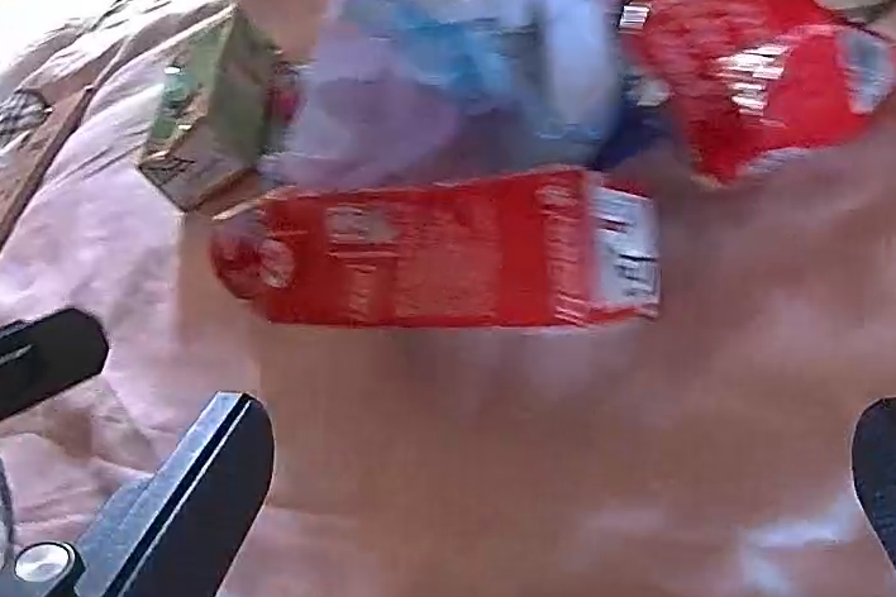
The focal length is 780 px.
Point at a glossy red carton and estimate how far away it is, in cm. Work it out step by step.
Pixel: (447, 261)
Edges: (432, 188), (436, 328)
Size in the image = sqrt((436 - 432)^2 + (328 - 188)^2) = 140 px
Actual size: about 2.9 cm
Distance from the camera = focal length * actual size / size in the image = 780 * 2.9 / 140 = 16.2 cm
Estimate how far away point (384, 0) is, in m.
0.158
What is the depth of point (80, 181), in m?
0.394
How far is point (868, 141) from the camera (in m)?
0.192
